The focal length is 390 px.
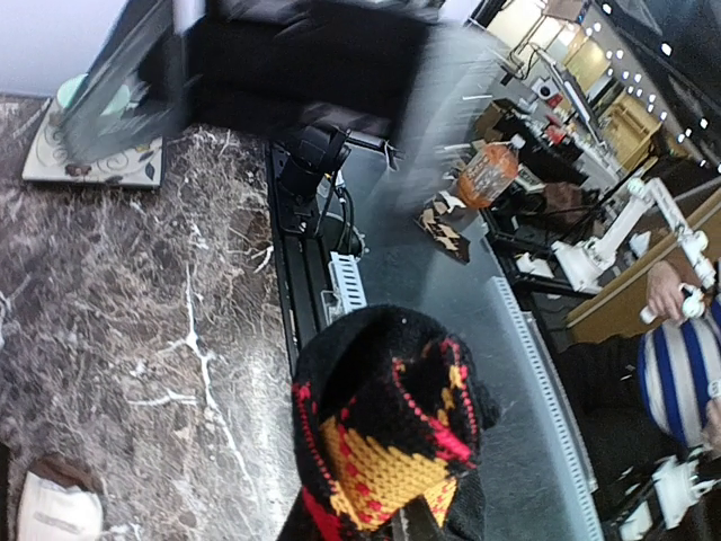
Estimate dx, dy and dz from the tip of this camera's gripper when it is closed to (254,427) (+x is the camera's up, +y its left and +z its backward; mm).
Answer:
(-106, 103, -277)

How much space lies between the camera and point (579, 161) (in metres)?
3.199

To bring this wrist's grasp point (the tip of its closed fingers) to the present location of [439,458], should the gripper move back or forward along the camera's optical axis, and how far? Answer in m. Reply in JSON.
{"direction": "back", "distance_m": 0.032}

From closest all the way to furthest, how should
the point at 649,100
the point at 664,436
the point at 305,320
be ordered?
the point at 305,320, the point at 664,436, the point at 649,100

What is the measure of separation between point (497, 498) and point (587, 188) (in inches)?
146.19

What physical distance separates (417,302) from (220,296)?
30.3 centimetres

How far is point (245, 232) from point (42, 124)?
37.6 cm

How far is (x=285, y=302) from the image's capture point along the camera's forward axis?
48.3cm

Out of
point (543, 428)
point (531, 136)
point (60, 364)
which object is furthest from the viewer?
point (531, 136)

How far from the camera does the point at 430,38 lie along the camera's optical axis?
0.115 meters

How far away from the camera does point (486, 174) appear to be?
2.718ft

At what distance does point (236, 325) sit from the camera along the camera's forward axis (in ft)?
1.413

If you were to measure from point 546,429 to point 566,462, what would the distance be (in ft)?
0.239

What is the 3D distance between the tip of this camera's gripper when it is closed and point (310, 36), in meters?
0.148

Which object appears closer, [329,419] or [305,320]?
[329,419]

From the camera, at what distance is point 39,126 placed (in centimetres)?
42.3

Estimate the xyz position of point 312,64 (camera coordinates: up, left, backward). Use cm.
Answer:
(8.2, 1.5, -13.8)

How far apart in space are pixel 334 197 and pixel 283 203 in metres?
0.100

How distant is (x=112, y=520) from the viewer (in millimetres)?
246

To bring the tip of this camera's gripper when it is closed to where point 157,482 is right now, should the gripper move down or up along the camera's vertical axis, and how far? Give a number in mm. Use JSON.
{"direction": "down", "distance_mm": 139}

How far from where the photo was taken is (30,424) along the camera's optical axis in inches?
9.96

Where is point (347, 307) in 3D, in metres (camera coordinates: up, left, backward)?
(-0.047, 0.005, -0.521)

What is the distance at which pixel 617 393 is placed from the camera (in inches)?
29.95

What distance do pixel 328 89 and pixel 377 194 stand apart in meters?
0.590

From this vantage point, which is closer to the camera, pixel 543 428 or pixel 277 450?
pixel 277 450

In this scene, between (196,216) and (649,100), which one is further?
(649,100)

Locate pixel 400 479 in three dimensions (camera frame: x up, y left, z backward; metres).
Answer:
(-0.036, -0.009, -0.061)
